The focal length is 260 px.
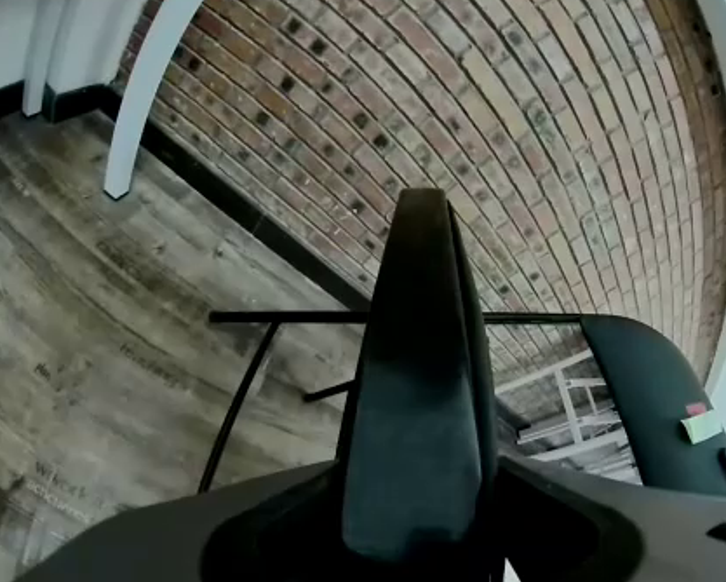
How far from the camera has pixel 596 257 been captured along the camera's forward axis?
2.110ft

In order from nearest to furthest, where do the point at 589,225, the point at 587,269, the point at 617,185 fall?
the point at 617,185, the point at 589,225, the point at 587,269

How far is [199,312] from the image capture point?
2.040ft

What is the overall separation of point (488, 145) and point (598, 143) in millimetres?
295

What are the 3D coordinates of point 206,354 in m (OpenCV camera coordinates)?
(-0.367, 0.135, 0.579)

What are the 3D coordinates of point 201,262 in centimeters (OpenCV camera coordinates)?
(-43.9, -8.5, 69.5)

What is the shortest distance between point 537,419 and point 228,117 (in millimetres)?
2034

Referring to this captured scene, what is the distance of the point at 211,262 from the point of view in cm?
71.4

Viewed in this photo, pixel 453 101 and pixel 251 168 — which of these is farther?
pixel 251 168

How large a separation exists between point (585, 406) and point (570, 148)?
0.955 metres

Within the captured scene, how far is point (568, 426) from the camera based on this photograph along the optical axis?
3.689ft

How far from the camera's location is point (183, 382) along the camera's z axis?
20.18 inches

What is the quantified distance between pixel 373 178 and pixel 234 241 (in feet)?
1.478

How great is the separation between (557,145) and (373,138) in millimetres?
459

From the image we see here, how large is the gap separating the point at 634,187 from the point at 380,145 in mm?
719

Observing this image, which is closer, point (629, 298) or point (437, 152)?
point (437, 152)

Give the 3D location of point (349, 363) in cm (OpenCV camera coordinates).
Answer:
(-4.9, 22.9, 83.0)

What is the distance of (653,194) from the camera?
0.472 metres

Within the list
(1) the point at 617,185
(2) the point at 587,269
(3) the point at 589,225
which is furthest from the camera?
(2) the point at 587,269

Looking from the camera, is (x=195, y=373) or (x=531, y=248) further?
(x=531, y=248)

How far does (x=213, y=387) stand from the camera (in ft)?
1.798

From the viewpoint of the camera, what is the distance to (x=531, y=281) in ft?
2.489

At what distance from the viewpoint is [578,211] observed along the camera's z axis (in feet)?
1.925
